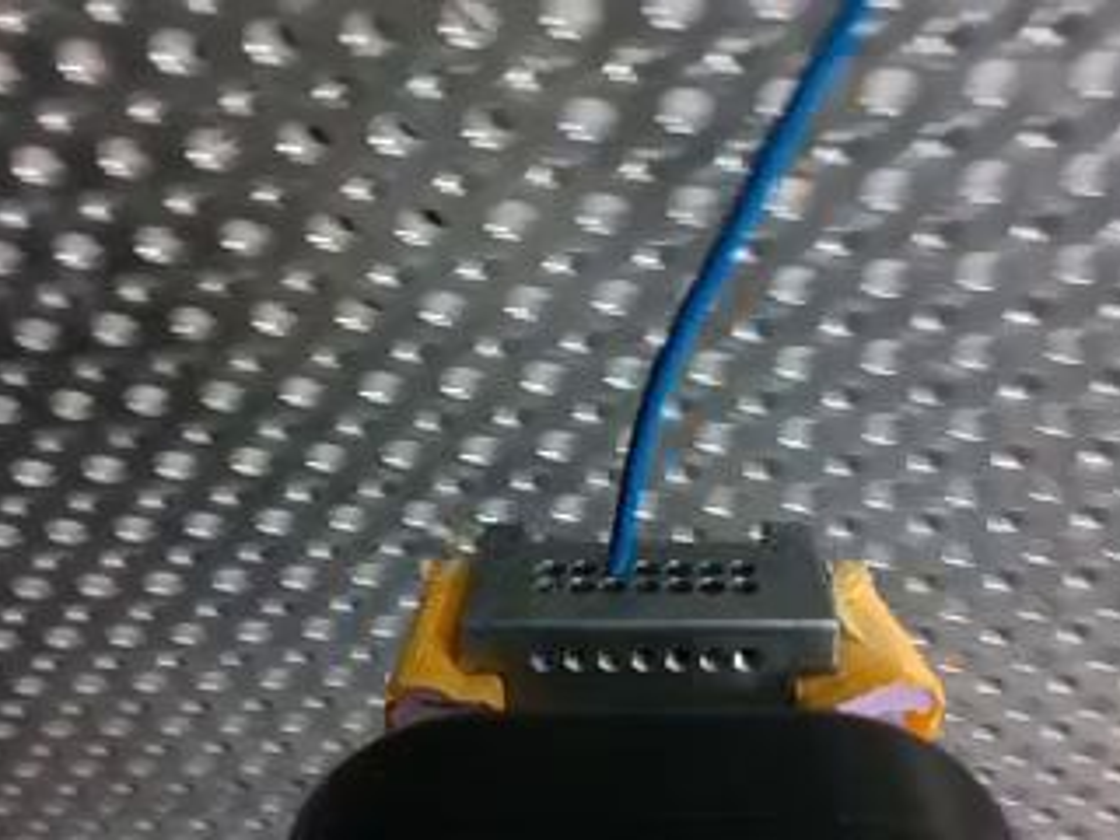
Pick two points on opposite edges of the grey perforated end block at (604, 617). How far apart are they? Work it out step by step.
Real size ≈ 4.0 cm
Opposite edges: (463, 617), (834, 617)
Apparent size = 834 - 463 = 371 px
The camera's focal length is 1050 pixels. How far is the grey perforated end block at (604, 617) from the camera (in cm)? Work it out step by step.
Depth = focal length × real size / apparent size = 1050 × 4.0 / 371 = 11.3 cm
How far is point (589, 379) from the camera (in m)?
0.25
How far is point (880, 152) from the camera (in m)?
0.21
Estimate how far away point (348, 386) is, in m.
0.26
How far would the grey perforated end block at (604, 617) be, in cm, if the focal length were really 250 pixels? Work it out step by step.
Depth = focal length × real size / apparent size = 250 × 4.0 / 371 = 2.7 cm
